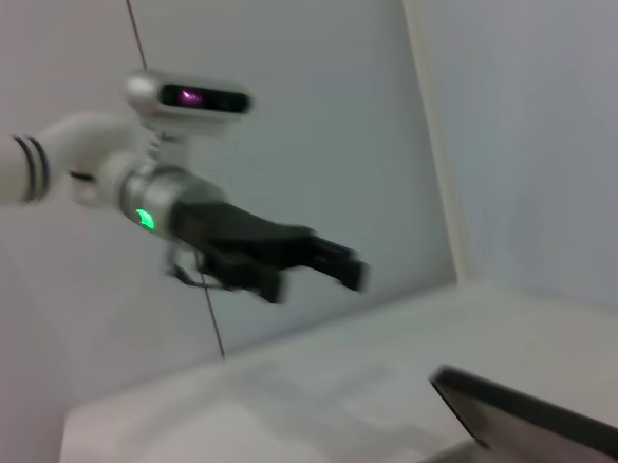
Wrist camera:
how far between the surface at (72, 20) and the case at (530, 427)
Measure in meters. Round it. 0.67 meters or so.
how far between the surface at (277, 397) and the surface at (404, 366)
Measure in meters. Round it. 0.15 meters or so.
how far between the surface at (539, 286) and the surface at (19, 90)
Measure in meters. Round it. 0.70 meters or so.
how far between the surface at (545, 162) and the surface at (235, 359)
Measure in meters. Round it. 0.47 meters or so.
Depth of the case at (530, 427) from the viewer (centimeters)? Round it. Maybe 38 centimeters.
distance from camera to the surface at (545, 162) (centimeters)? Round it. I'd estimate 78 centimeters.
